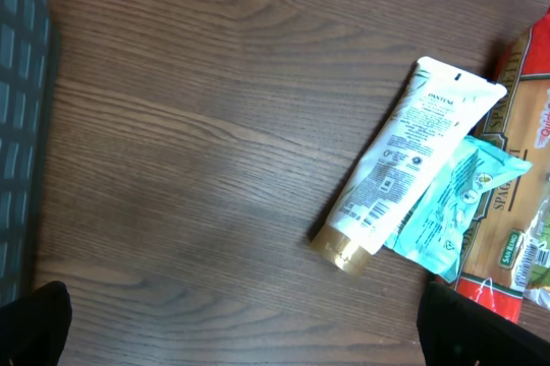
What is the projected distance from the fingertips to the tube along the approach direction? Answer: 7.7 inches
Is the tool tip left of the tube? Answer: Yes
